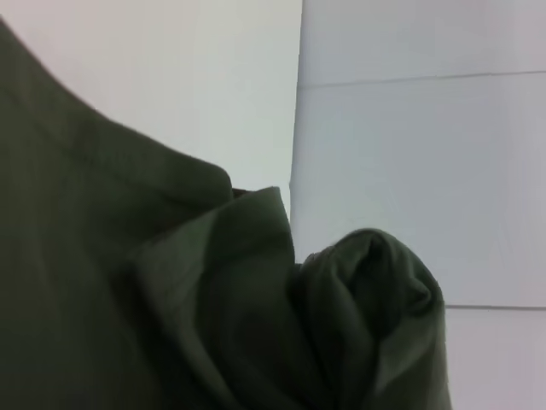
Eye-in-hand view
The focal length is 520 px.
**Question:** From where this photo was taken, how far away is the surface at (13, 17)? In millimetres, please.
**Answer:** Estimated at 197 millimetres.

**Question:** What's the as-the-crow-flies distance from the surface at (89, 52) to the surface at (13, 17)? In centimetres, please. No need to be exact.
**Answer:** It comes to 5 centimetres.

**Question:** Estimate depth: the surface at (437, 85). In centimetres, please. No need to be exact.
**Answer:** Roughly 82 centimetres.

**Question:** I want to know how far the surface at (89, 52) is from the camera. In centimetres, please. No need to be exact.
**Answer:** 25 centimetres, roughly.

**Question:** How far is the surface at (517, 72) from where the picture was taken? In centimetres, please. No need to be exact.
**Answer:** Estimated at 79 centimetres.

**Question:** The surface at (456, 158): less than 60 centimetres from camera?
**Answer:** No

